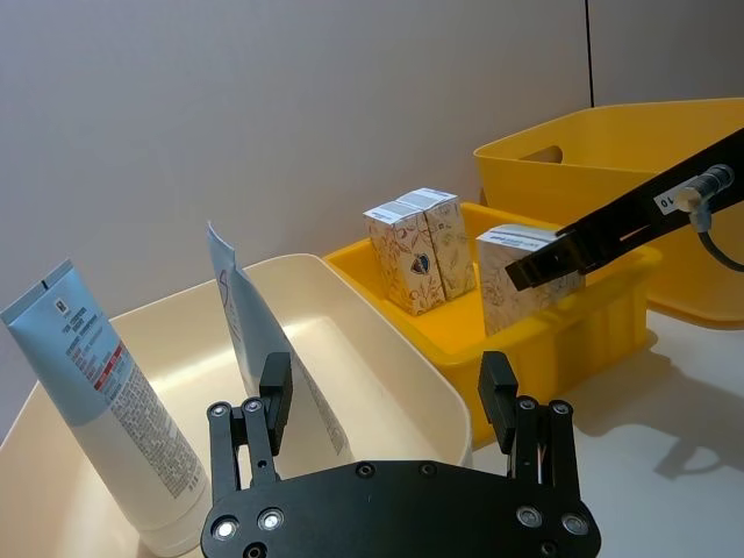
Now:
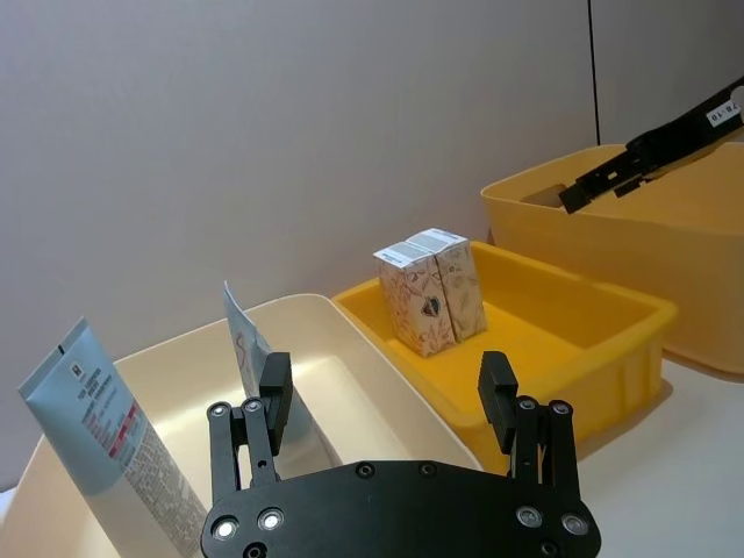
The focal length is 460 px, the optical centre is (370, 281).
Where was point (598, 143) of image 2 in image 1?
[591, 105]
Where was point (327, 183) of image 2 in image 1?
[317, 141]
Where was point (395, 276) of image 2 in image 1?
[385, 233]
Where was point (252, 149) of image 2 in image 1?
[242, 105]
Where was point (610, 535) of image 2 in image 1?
[589, 471]
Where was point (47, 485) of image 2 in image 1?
[40, 431]
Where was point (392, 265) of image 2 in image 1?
[381, 222]
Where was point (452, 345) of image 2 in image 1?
[442, 303]
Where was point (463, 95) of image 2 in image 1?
[455, 53]
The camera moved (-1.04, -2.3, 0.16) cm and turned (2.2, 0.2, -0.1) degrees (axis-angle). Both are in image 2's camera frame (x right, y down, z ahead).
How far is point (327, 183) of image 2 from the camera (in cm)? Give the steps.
Match in image 1: (317, 141)
Lens distortion: small
Corrected for the turn = (317, 141) rotated by (-2.2, -0.2, 0.1) degrees = (316, 160)
Parallax in y = 160 - 183 = -23 px
Pixels from centre = 160 - 281 = -121 px
Depth = (focal length × move down - pixels from centre × move ahead) / parallax = (460 × (-2.3) - (-121) × 0.16) / (-23) = (-1058 - (-19.36)) / (-23) = -1038.64 / (-23) = 45.2 cm
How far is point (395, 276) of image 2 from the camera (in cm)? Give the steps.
Match in image 1: (385, 233)
Lens distortion: small
Corrected for the turn = (385, 233) rotated by (-2.2, -0.2, 0.1) degrees = (383, 251)
Parallax in y = 251 - 276 = -25 px
Pixels from centre = 251 - 281 = -30 px
Depth = (focal length × move down - pixels from centre × move ahead) / parallax = (460 × (-2.3) - (-30) × 0.16) / (-25) = (-1058 - (-4.8)) / (-25) = -1053.2 / (-25) = 42.1 cm
